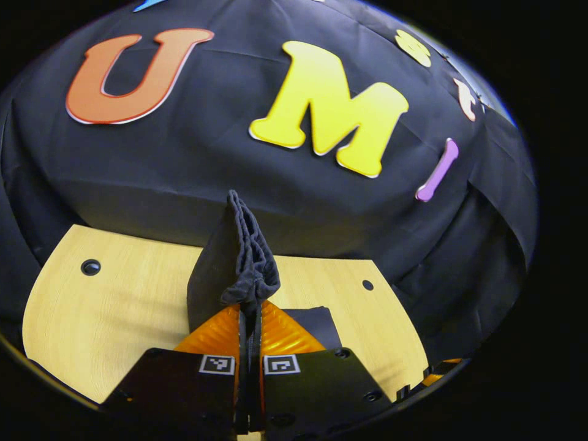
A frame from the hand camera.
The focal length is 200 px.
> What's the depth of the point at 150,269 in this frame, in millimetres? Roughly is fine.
359 millimeters
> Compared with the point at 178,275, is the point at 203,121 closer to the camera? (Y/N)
Y
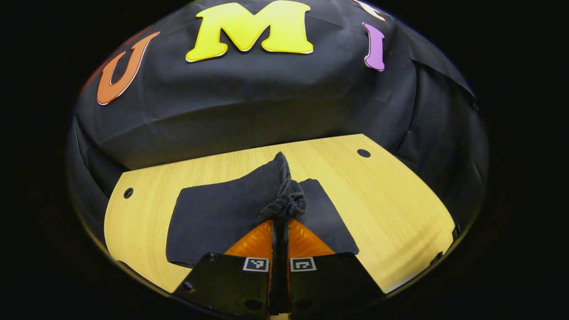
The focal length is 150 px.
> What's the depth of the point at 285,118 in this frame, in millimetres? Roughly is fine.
419 millimeters
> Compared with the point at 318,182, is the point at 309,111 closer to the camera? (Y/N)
N
